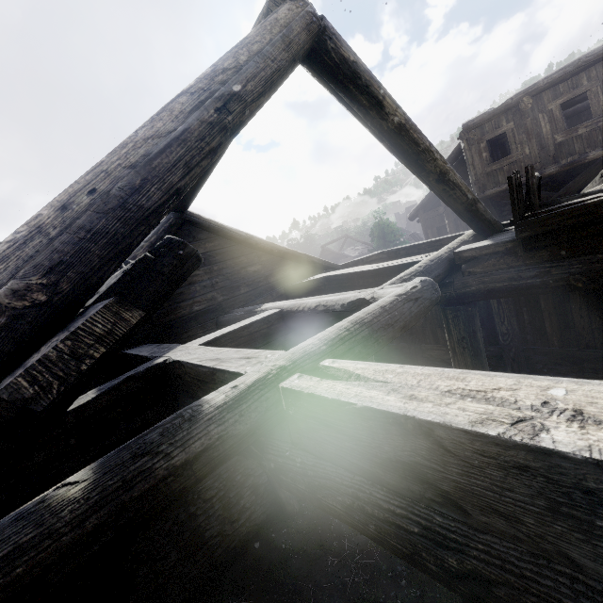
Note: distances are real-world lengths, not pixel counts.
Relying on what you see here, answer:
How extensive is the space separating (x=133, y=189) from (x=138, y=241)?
0.28m

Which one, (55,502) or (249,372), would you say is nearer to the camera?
(55,502)

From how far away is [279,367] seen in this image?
6.83 ft

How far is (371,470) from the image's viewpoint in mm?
1434

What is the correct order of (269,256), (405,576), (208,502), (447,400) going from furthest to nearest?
(269,256) → (208,502) → (405,576) → (447,400)

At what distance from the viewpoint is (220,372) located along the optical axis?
2.44 m

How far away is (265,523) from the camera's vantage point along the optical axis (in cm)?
754

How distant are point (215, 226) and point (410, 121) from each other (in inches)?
188

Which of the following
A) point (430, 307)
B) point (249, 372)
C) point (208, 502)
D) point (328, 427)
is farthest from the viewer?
point (208, 502)

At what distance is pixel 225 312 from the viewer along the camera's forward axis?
7055 millimetres

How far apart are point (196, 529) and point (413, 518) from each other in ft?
22.7

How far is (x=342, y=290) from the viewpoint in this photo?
659 cm

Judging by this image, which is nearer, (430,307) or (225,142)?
(225,142)

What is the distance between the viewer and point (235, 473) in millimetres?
7055

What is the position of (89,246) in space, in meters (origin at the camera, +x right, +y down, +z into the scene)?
(-1.02, -0.26, 1.45)

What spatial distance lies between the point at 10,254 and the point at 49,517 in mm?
1109

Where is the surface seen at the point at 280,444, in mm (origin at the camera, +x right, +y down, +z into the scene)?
(-137, 925, 1954)

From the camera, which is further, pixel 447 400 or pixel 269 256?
pixel 269 256

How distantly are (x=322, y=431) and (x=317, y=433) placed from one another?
54mm

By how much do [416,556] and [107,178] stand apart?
90.3 inches

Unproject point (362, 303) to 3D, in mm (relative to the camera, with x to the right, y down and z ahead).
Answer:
(706, 27, 3504)

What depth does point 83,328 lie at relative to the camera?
3.48 feet

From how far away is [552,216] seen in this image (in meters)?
3.63
